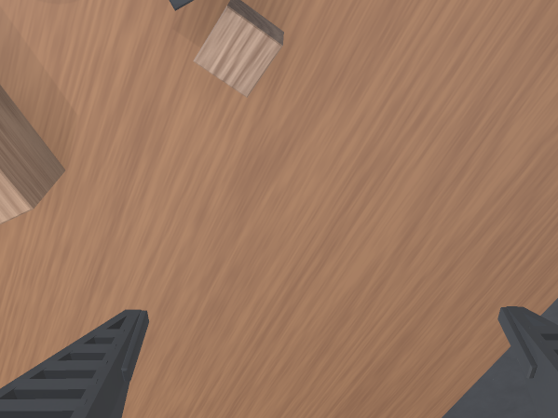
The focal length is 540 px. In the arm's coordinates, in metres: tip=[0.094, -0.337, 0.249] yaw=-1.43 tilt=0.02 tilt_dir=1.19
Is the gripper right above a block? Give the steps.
Block: at (240, 47)
Going straight down, the gripper lands at: (308, 93)
Error right in the picture ≈ -0.037 m
Error up in the picture ≈ 0.037 m
Picture right, in the arm's axes = (cos(yaw), sin(yaw)) = (cos(-1.43), sin(-1.43)) = (0.140, -0.990)
Picture up, in the arm's axes = (-sin(yaw), cos(yaw)) = (0.990, 0.140)
Move = error right × picture right + error up × picture up = -0.037 × (0.140, -0.990) + 0.037 × (0.990, 0.140) = (0.031, 0.042) m
Goal = tip + move = (0.094, -0.337) + (0.031, 0.042) = (0.125, -0.295) m
Distance to move = √(0.031² + 0.042²) = 0.052 m
Lined up (within 0.02 m)? 0.052 ≥ 0.02, so no
